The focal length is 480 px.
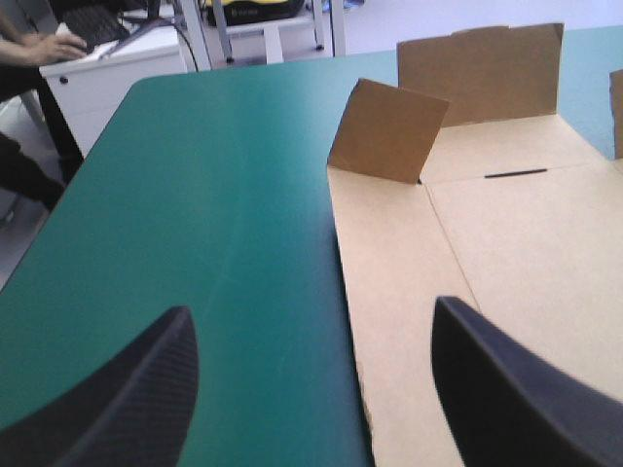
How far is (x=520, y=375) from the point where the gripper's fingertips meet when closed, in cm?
5.2

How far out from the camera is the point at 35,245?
46.1 centimetres

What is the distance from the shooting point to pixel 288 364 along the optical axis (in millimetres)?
331

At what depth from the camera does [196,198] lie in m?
0.49

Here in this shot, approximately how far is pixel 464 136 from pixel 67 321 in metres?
0.43

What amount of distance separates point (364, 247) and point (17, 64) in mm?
1489

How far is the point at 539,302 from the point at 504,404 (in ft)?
0.99

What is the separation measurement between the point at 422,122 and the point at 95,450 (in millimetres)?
395

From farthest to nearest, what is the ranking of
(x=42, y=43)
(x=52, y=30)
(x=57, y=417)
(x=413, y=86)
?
(x=52, y=30) → (x=42, y=43) → (x=413, y=86) → (x=57, y=417)

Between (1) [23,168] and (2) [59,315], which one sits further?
(1) [23,168]

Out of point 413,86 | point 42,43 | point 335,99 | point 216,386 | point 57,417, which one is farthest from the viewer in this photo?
point 42,43

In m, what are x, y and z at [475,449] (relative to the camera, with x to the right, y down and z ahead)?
(0.033, 0.047, 0.095)

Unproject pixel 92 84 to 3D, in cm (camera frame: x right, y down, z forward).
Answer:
(-68.7, -40.3, 155.7)

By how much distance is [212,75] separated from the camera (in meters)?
0.75

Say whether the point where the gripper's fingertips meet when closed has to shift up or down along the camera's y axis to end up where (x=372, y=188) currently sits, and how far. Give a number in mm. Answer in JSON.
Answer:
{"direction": "up", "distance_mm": 53}

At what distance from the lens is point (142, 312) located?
0.38m

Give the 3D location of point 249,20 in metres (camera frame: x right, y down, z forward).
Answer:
(-0.297, -0.975, 2.497)

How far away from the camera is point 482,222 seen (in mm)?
422

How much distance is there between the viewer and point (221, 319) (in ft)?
1.21

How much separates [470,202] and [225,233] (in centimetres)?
22.8

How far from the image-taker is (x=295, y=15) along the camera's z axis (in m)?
2.52

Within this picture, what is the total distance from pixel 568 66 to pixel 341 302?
0.49m

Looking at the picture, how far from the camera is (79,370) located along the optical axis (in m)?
0.35

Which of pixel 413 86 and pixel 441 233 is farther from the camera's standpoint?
pixel 413 86

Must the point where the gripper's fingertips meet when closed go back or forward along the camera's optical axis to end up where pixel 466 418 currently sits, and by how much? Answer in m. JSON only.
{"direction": "back", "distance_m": 0.022}

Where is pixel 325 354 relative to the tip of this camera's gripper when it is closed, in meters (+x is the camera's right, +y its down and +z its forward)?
(0.011, 0.069, 0.214)
